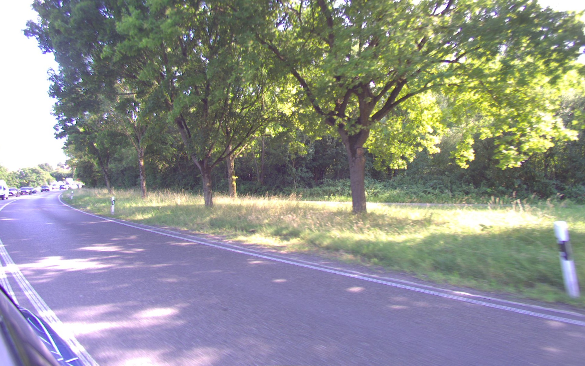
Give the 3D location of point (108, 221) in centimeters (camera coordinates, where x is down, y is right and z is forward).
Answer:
(172, -796, 1346)

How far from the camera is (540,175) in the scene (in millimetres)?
21029

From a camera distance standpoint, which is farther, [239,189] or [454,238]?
[239,189]

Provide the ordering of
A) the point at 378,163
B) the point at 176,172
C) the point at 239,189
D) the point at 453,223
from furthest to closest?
the point at 176,172, the point at 239,189, the point at 378,163, the point at 453,223

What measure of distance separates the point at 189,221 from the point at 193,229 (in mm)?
1663

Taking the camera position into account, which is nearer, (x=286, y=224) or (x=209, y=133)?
(x=286, y=224)

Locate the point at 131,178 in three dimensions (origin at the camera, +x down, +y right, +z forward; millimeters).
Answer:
(-646, -27788, 54107)

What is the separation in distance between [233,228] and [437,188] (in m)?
20.5

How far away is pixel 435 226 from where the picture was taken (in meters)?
9.95

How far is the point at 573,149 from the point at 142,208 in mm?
27958

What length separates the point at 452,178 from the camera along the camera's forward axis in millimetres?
27281

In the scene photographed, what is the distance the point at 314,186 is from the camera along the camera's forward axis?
104 ft

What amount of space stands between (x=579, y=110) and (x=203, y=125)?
46.2 feet

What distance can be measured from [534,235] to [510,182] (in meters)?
18.4

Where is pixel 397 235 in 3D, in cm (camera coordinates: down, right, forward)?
(146, 306, 851)

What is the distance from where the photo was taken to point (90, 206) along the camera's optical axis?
2509cm

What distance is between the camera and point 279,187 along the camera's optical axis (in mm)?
31362

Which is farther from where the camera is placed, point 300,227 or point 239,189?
point 239,189

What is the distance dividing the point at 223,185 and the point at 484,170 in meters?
26.0

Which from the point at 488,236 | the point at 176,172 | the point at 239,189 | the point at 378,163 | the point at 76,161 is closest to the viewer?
the point at 488,236

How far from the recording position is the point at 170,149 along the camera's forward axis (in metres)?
35.0

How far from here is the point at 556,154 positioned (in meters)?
20.7

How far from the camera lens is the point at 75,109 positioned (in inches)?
525
